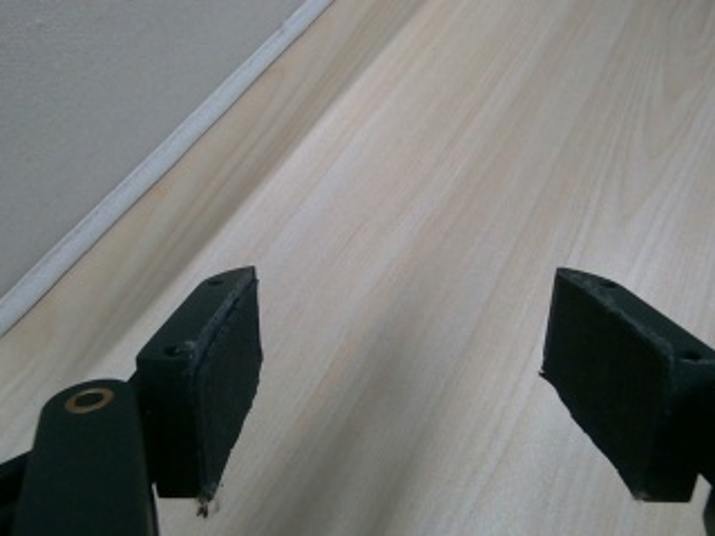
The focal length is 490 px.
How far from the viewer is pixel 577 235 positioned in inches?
7.97

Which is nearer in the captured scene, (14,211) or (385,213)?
(14,211)

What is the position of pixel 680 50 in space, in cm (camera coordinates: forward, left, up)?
(25.5, -17.2, 11.6)

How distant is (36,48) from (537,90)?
0.205m

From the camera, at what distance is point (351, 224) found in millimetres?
196

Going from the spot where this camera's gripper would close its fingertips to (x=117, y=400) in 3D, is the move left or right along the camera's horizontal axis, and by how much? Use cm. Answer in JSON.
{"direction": "left", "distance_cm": 4.4}

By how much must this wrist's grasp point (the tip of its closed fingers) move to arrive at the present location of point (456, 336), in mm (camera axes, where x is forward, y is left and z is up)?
(68, -26, -18)

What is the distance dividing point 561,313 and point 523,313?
0.093 meters

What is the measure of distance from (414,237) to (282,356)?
0.230ft

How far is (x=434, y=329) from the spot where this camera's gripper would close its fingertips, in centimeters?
7.2

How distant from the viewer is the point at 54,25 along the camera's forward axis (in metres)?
0.127

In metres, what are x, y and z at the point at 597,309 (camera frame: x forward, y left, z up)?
(0.085, -0.042, -0.007)

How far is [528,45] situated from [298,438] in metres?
0.219

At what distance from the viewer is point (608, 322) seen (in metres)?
0.082

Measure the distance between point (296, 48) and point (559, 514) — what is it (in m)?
0.223

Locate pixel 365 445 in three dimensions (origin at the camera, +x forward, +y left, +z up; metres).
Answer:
(0.163, -0.003, -0.060)

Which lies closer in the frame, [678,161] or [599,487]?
[599,487]

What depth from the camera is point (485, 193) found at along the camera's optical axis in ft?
0.681

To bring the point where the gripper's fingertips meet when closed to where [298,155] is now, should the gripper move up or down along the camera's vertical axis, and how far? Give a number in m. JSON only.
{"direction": "up", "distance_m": 0.056}

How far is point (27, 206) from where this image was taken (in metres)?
0.151

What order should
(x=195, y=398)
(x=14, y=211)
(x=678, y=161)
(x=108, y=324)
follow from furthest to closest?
1. (x=678, y=161)
2. (x=108, y=324)
3. (x=14, y=211)
4. (x=195, y=398)

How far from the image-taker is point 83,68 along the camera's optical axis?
0.141 meters

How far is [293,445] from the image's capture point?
0.161m

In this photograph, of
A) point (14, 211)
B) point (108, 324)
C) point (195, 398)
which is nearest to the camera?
point (195, 398)

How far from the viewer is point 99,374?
0.541ft

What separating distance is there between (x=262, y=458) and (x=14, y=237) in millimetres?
106

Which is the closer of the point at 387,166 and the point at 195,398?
the point at 195,398
